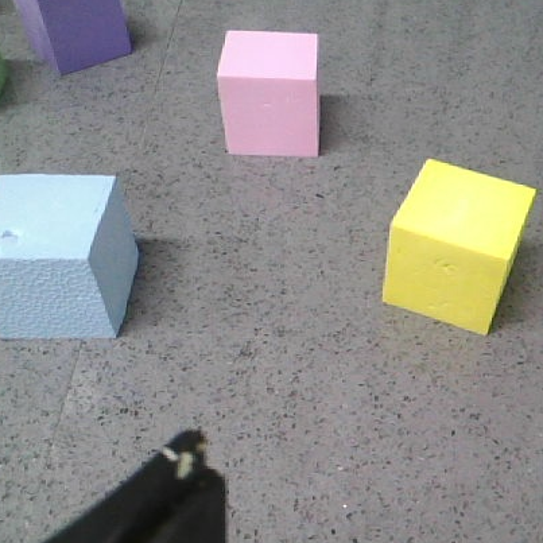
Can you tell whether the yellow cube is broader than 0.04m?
yes
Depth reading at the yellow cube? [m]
0.331m
